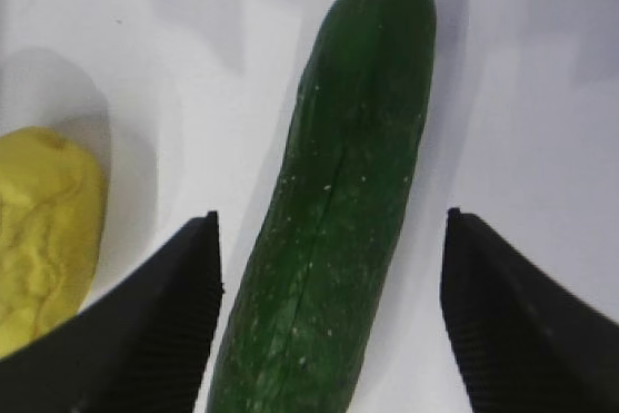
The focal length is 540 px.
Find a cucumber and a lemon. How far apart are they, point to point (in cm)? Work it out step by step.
Cucumber: pixel (342, 224), depth ≈ 14.9 cm
Lemon: pixel (32, 235), depth ≈ 15.4 cm
Offset across the image ≈ 8.7 cm
Depth offset = 15.4 − 14.9 = 0.5 cm
Total distance = √(offset across the image² + depth offset²) = √(8.7² + 0.5²) = 8.7 cm
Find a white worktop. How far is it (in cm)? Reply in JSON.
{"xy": [576, 58], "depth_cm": 17.9}
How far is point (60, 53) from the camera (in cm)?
18.6
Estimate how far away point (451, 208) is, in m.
0.185
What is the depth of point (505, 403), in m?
0.086
